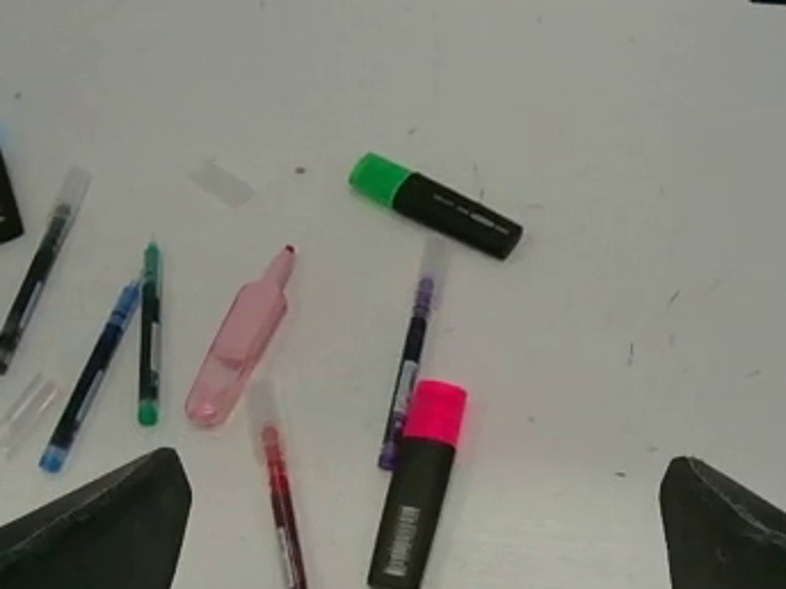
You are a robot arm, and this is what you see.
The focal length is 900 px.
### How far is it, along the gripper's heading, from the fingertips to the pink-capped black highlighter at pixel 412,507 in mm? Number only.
132

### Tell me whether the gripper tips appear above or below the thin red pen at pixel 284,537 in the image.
above

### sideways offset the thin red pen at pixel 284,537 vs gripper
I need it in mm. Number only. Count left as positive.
76

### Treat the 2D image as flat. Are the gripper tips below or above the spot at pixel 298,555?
above

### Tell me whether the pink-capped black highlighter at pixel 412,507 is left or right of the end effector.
left

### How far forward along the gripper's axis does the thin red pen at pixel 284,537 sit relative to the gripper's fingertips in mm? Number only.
122

